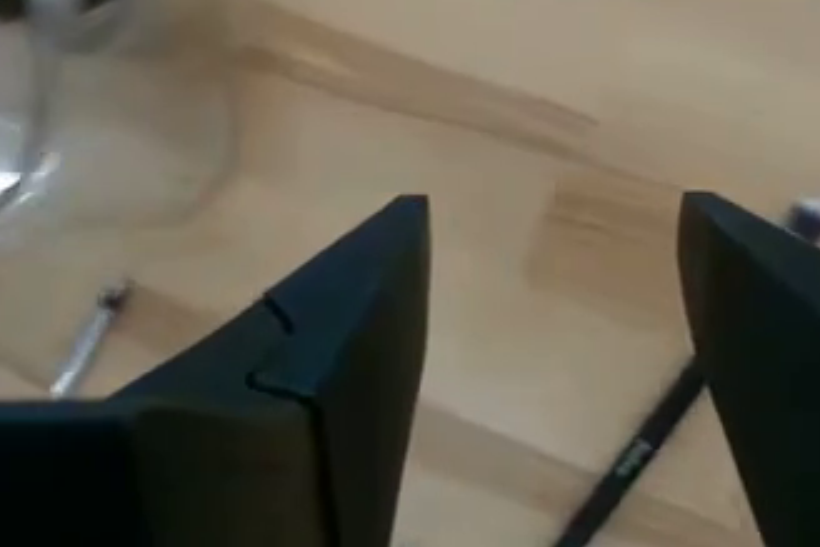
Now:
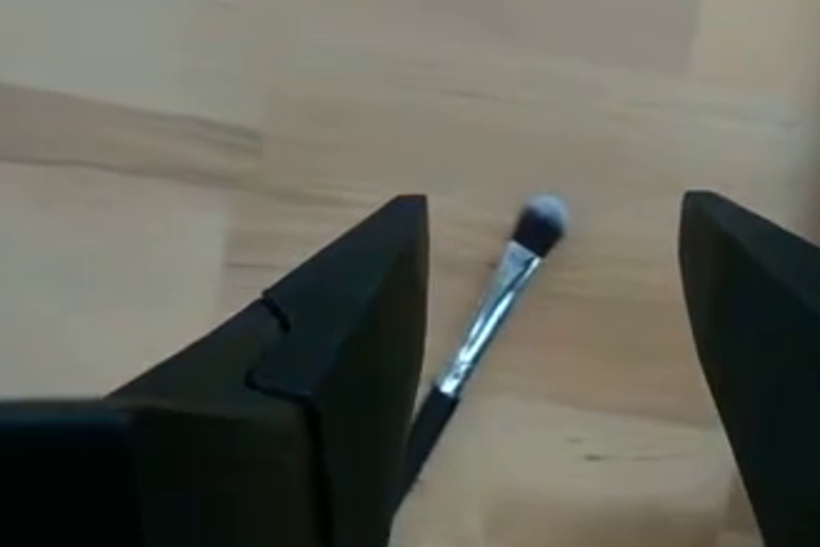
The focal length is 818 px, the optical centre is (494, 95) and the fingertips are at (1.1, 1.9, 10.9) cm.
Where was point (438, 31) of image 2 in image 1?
[742, 57]
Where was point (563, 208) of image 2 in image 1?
out of view
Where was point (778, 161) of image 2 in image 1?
out of view
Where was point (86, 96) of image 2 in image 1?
[469, 73]
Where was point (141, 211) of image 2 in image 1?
[491, 164]
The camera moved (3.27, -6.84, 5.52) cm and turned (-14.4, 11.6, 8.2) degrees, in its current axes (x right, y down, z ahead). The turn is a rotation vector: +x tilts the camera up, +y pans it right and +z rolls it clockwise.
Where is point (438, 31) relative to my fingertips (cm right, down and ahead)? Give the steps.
In image 1: (742, 57)
Lens distortion: small
Corrected for the turn = (742, 57) rotated by (14.4, -11.6, -8.2) degrees = (554, -174)
Parallax in y = -174 - 31 = -205 px
Pixels from centre = -174 - 95 = -269 px
Depth = (focal length * move down - pixels from centre * move ahead) / parallax = (818 * (-6.84) - (-269) * 5.52) / (-205) = (-5595.12 - (-1484.88)) / (-205) = -4110.24 / (-205) = 20.0 cm
Right of the camera = (x - centre x) * depth / focal length = (438 - 494) * 20.0 / 818 = -1.4 cm
Down from the camera = (y - centre y) * depth / focal length = (31 - 95) * 20.0 / 818 = -1.6 cm
From the fingertips = (right, down, depth) - fingertips = (-1.4, -1.6, 20.0) - (1.1, 1.9, 10.9) = (-2.5, -3.5, 9.1) cm
Is that point where the fingertips would close? no
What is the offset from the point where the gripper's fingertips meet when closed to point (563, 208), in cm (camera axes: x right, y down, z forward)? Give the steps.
In image 1: out of view, so can't triangulate
Depth: about 20.8 cm
Right of the camera = (x - centre x) * depth / focal length = (563 - 494) * 20.8 / 818 = 1.8 cm
Down from the camera = (y - centre y) * depth / focal length = (208 - 95) * 20.8 / 818 = 2.9 cm
From the fingertips = (right, down, depth) - fingertips = (1.8, 2.9, 20.8) - (1.1, 1.9, 10.9) = (0.7, 1.0, 9.9) cm
Is that point where the fingertips would close? no
